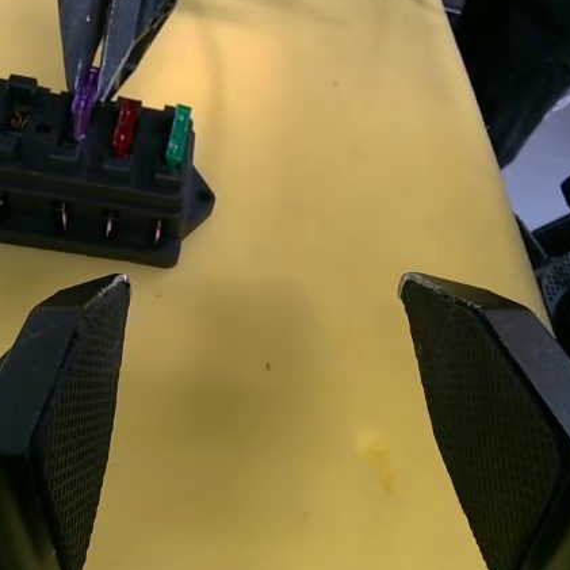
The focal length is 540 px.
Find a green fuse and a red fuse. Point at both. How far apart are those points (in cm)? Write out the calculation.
Green fuse: pixel (178, 136), depth: about 15.8 cm
Red fuse: pixel (126, 127), depth: about 15.5 cm
Difference in the image plane: about 1.5 cm
Depth difference = 15.8 - 15.5 = 0.3 cm
Straight-line distance = sqrt(difference in the image plane^2 + depth difference^2) = sqrt(1.5^2 + 0.3^2) = 1.5 cm
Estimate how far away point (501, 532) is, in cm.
6.8
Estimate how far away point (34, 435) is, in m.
0.058
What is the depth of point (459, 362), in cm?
7.9
